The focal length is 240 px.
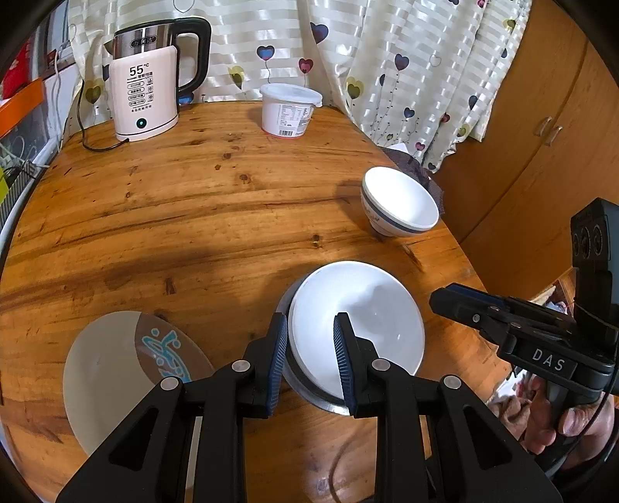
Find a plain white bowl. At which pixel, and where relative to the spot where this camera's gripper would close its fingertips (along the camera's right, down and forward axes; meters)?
(358,321), offset (0.042, 0.016, 0.057)

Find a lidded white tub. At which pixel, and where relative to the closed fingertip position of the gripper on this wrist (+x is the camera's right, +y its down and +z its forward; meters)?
(288, 110), offset (-0.033, -0.294, 0.225)

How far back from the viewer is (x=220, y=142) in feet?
1.18

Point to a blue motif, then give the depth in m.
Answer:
(169, 358), 0.146 m

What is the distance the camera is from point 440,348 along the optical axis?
23.6 centimetres

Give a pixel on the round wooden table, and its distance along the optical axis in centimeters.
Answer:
(194,217), 25.8 centimeters

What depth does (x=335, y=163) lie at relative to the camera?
392 millimetres

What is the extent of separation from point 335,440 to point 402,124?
1.02m

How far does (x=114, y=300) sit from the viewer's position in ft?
0.59

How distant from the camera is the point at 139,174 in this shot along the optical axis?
0.910 feet

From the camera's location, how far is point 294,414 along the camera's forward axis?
0.559ft

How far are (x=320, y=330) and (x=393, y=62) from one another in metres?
0.86

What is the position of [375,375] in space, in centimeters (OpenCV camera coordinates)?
(2.3, 4.0, 7.3)

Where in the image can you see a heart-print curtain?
(348, 50)

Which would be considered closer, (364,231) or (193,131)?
(364,231)

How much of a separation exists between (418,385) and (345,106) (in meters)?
0.67

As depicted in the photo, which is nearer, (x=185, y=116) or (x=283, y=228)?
(x=283, y=228)

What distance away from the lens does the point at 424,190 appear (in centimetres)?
30.4

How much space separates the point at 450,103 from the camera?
640 millimetres

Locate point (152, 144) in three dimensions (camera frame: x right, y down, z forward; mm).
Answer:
(-279, -206, 325)

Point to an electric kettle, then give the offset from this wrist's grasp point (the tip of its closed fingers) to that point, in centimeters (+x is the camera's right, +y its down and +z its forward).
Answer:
[149,83], offset (-27.2, -33.8, 12.4)

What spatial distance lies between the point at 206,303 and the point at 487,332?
0.745ft

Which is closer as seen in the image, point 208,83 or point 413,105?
point 208,83
